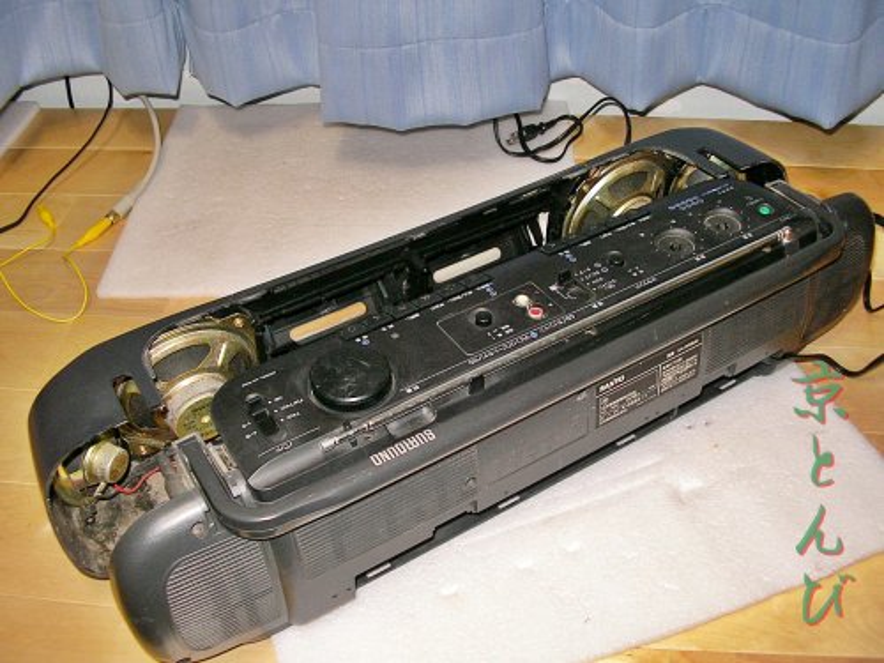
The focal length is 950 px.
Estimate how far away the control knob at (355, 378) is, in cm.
59.7
